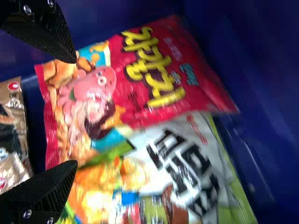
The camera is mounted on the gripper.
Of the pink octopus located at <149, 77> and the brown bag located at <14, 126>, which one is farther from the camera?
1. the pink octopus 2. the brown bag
2. the brown bag
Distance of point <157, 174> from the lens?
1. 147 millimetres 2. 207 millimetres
2. 207 millimetres
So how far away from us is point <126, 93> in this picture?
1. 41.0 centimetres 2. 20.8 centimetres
2. 20.8 centimetres
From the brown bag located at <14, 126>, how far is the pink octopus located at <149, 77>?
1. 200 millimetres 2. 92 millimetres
1. 200 millimetres
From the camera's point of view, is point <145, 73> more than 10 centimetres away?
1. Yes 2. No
1. Yes
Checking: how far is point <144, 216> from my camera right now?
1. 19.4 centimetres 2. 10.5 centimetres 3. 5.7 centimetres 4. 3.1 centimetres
1. 19.4 centimetres
